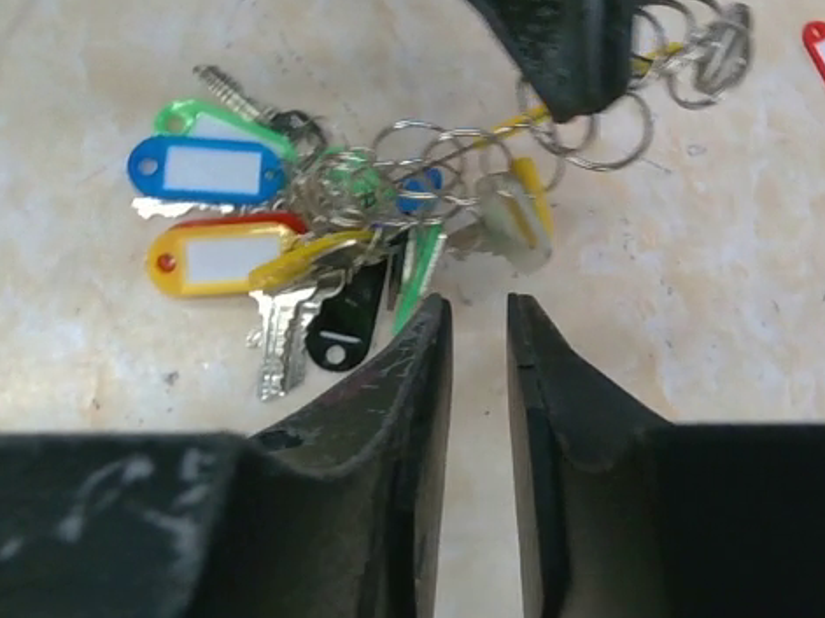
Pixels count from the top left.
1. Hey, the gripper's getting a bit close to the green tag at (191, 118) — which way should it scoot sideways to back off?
Right
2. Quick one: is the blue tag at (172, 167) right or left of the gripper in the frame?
Left
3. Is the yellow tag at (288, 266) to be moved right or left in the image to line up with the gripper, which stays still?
Right
